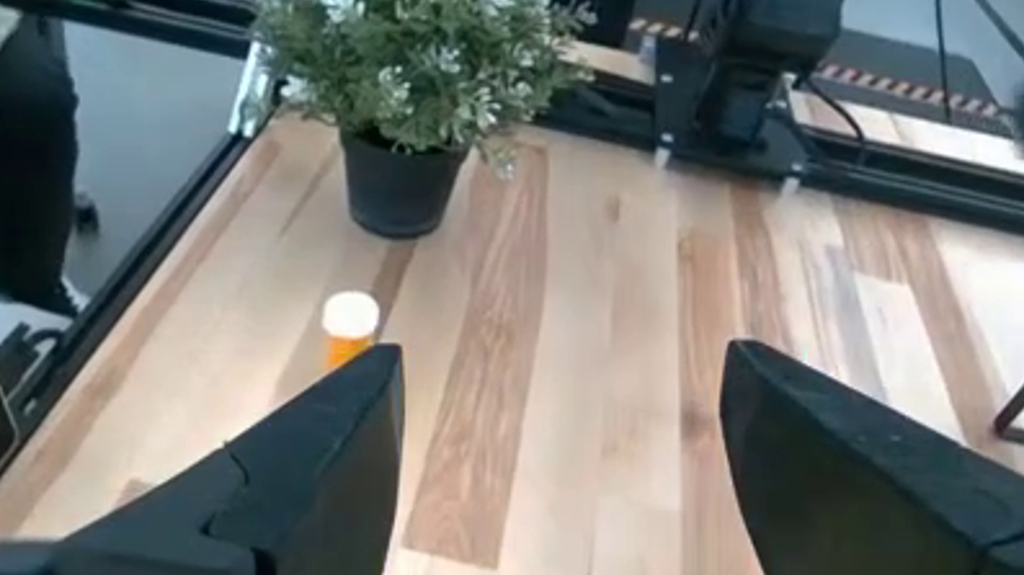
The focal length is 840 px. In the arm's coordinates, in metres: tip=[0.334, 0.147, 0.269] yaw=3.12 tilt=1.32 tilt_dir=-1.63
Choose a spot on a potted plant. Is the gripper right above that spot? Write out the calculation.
Potted plant: at (411, 29)
Going straight down, the gripper lands: below the picture
Error right in the picture ≈ -0.040 m
Error up in the picture ≈ 0.356 m
Picture right, in the arm's axes = (cos(yaw), sin(yaw)) = (cos(3.12), sin(3.12)) = (-1.000, 0.022)
Picture up, in the arm's axes = (-sin(yaw), cos(yaw)) = (-0.022, -1.000)
Move = error right · picture right + error up · picture up = -0.040 · (-1.000, 0.022) + 0.356 · (-0.022, -1.000) = (0.032, -0.357) m
Goal = tip + move = (0.334, 0.147) + (0.032, -0.357) = (0.366, -0.210) m
Length of the move = √(0.032² + (-0.357)²) = 0.358 m
Lined up (within 0.02 m)? 0.358 ≥ 0.02, so no
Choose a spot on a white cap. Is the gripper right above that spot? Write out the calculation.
White cap: at (349, 310)
Going straight down, the gripper lands: below the picture
Error right in the picture ≈ -0.055 m
Error up in the picture ≈ 0.243 m
Picture right, in the arm's axes = (cos(yaw), sin(yaw)) = (cos(3.12), sin(3.12)) = (-1.000, 0.022)
Picture up, in the arm's axes = (-sin(yaw), cos(yaw)) = (-0.022, -1.000)
Move = error right · picture right + error up · picture up = -0.055 · (-1.000, 0.022) + 0.243 · (-0.022, -1.000) = (0.050, -0.244) m
Goal = tip + move = (0.334, 0.147) + (0.050, -0.244) = (0.384, -0.097) m
Length of the move = √(0.050² + (-0.244)²) = 0.249 m
Lined up (within 0.02 m)? 0.249 ≥ 0.02, so no
